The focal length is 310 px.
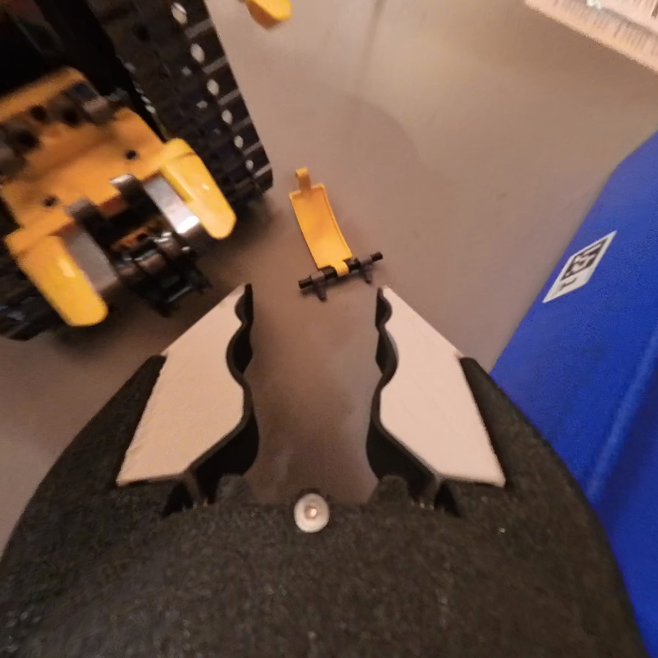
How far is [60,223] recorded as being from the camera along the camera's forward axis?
10.6 centimetres

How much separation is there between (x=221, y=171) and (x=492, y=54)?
0.26m

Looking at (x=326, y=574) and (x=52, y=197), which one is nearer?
(x=326, y=574)

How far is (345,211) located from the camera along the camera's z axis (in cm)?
20.6

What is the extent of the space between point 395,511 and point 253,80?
283 millimetres

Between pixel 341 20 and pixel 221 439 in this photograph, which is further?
pixel 341 20

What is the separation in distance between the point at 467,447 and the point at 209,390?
63 mm

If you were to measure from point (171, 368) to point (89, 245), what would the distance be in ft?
0.21

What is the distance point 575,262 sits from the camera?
0.611 feet

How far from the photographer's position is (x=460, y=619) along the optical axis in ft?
0.14

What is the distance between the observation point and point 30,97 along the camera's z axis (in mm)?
99

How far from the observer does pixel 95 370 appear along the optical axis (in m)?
0.17

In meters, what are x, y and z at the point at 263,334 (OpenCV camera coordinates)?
(-0.040, 0.003, 0.181)

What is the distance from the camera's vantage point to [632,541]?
0.18 m

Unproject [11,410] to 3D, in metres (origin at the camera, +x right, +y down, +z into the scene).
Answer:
(-0.167, 0.042, 0.157)

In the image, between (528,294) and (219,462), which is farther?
(528,294)

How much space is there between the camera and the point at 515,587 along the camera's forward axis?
4.7 centimetres
